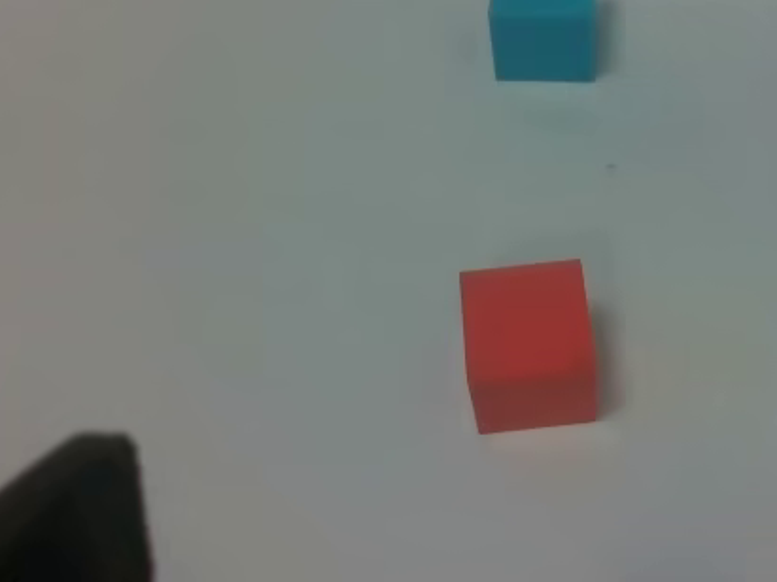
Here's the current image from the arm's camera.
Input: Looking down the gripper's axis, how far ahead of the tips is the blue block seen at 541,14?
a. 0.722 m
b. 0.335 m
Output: b. 0.335 m
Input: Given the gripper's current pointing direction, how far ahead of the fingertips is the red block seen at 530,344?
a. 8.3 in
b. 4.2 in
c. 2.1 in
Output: a. 8.3 in
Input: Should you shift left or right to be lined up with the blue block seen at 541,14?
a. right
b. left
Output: a. right
